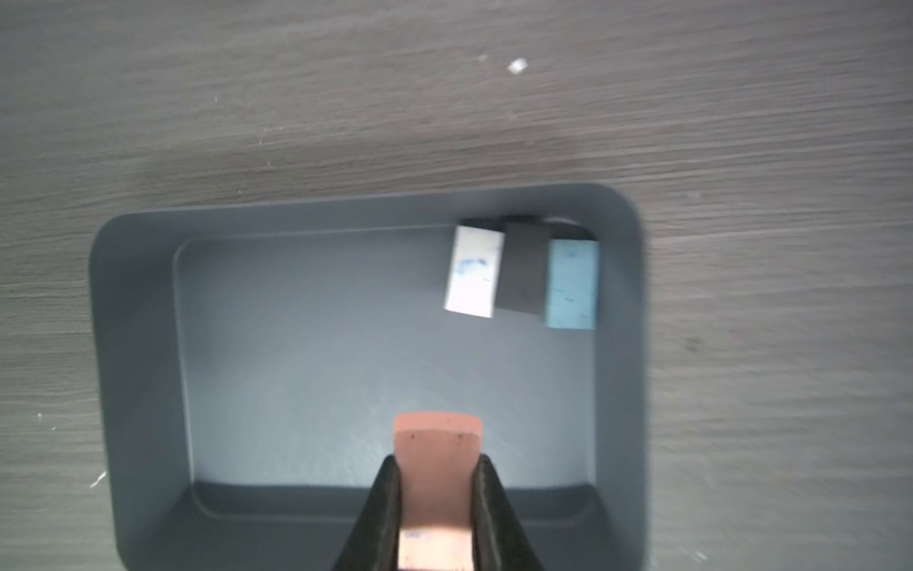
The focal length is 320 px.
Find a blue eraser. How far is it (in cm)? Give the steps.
Position in the image: (572, 284)
Endpoints: (569, 328), (574, 240)
Span in pixels = sqrt((574 - 569)^2 + (328 - 240)^2) = 88 px
Actual span ≈ 4.4 cm
Distance = focal length * actual span / span in pixels = 320 * 4.4 / 88 = 16.0 cm
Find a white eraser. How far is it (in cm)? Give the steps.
Position in the image: (472, 271)
Endpoints: (450, 268), (498, 275)
Span in pixels = sqrt((498 - 450)^2 + (275 - 268)^2) = 49 px
Actual span ≈ 2.6 cm
Distance = focal length * actual span / span in pixels = 320 * 2.6 / 49 = 17.0 cm
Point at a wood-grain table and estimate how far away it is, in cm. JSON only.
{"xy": [445, 99], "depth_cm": 18.4}
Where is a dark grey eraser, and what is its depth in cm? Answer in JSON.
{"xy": [523, 269], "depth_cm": 17.1}
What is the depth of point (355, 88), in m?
0.19
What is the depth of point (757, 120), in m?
0.17
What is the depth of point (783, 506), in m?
0.18
